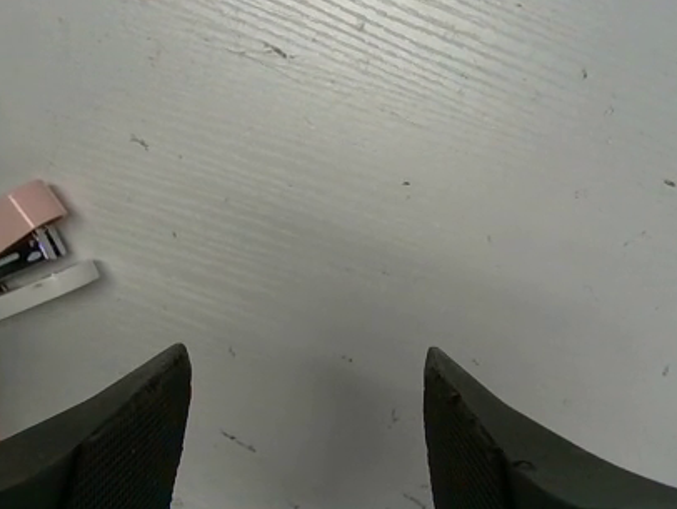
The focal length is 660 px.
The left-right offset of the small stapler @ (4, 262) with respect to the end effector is eleven centimetres left.
